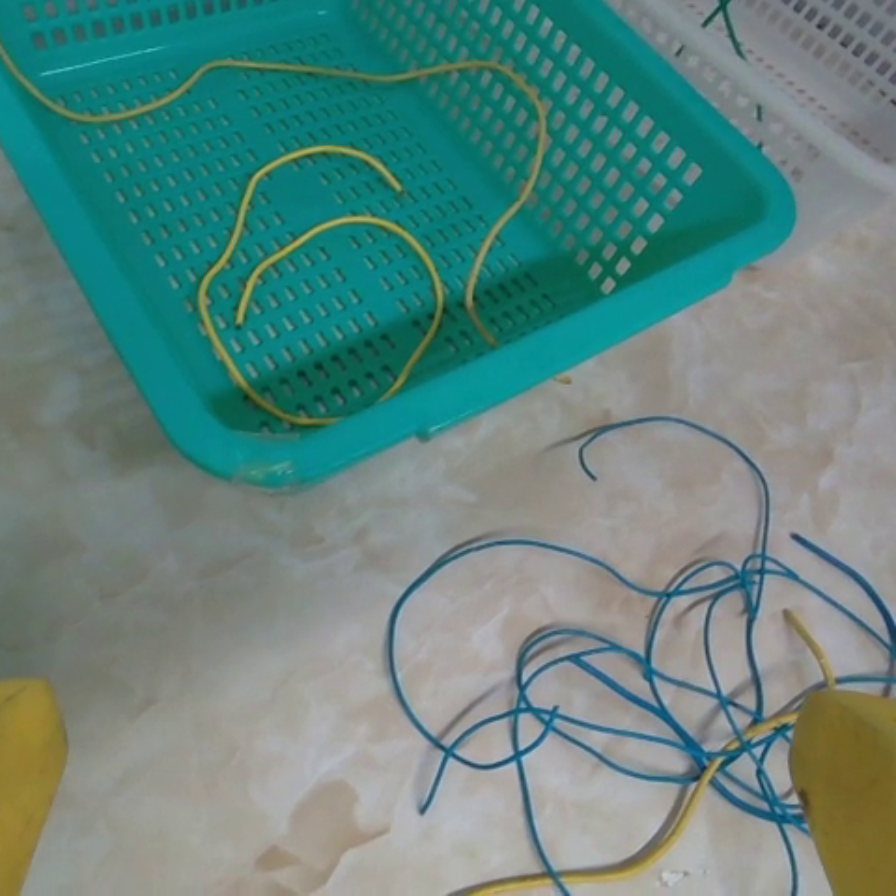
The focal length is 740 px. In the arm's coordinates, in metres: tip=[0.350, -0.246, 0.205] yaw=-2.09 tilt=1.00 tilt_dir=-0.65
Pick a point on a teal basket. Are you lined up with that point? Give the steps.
Teal basket: at (656, 200)
Where the gripper would land if lowered straight down: (316, 822)
Gap right in the picture ≈ 0.126 m
Gap up in the picture ≈ 0.251 m
Picture right, in the arm's axes = (cos(yaw), sin(yaw)) = (cos(-2.09), sin(-2.09)) = (-0.496, -0.868)
Picture up, in the arm's axes = (-sin(yaw), cos(yaw)) = (0.868, -0.496)
Move = gap right × picture right + gap up × picture up = 0.126 × (-0.496, -0.868) + 0.251 × (0.868, -0.496) = (0.155, -0.234) m
Target = tip + move = (0.350, -0.246) + (0.155, -0.234) = (0.505, -0.480) m
Length of the move = √(0.155² + (-0.234)²) = 0.281 m
Lined up (within 0.02 m)? 0.281 ≥ 0.02, so no
